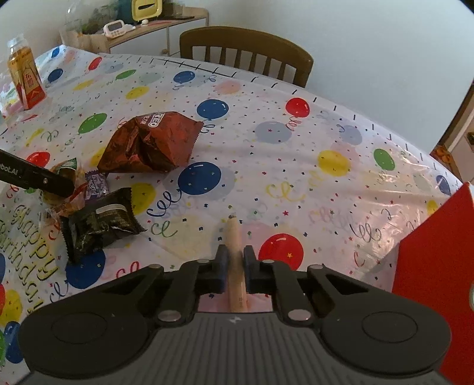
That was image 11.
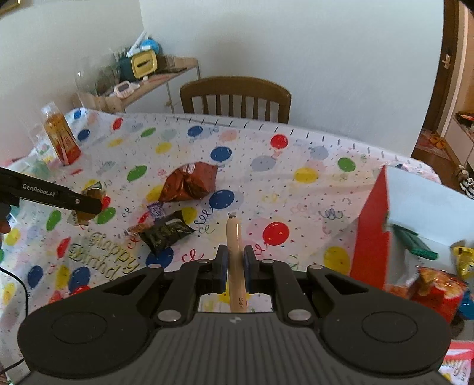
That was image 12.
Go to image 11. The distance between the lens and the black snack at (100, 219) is 152 mm.
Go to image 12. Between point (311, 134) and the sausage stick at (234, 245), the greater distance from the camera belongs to point (311, 134).
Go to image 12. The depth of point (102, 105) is 673 mm.
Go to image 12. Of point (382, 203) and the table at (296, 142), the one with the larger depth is the table at (296, 142).
